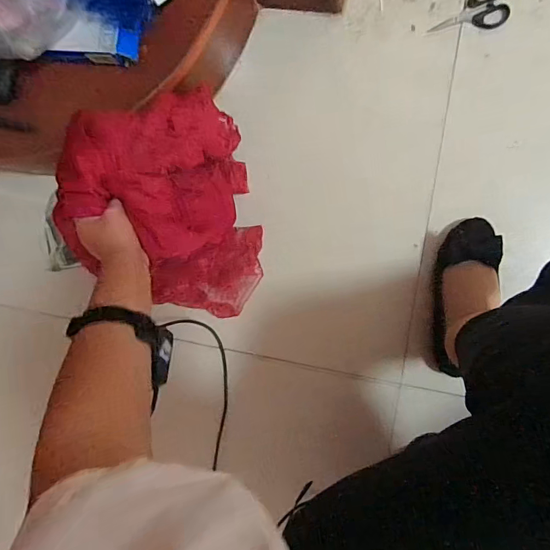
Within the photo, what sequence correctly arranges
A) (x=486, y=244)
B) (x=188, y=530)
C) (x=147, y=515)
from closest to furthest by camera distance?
(x=188, y=530)
(x=147, y=515)
(x=486, y=244)

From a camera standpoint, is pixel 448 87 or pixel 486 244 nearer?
pixel 486 244

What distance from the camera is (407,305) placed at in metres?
0.62

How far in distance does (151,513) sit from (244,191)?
51.7 cm

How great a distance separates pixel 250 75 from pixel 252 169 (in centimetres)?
16.0

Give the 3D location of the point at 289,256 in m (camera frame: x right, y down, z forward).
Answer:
(0.029, -0.030, 0.669)

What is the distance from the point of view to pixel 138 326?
1.457ft

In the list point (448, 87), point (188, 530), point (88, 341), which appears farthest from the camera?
point (448, 87)

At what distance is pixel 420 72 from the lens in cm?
60.7

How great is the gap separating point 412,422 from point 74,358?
0.48m

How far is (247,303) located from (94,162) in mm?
296

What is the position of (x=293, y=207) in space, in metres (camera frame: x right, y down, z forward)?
(0.034, -0.112, 0.660)

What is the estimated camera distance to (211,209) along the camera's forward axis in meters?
0.61

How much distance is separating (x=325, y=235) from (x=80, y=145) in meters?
0.36

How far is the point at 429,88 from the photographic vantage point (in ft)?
1.98

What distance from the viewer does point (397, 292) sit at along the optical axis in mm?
627

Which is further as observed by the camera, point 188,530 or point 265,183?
point 265,183

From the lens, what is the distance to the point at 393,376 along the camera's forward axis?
63.3 cm

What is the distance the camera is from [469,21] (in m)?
0.58

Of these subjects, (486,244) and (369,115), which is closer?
(486,244)

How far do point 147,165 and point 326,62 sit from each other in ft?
1.13

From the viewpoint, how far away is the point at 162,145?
531 mm

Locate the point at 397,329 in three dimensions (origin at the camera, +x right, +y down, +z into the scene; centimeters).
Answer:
(20.2, 8.8, 62.8)
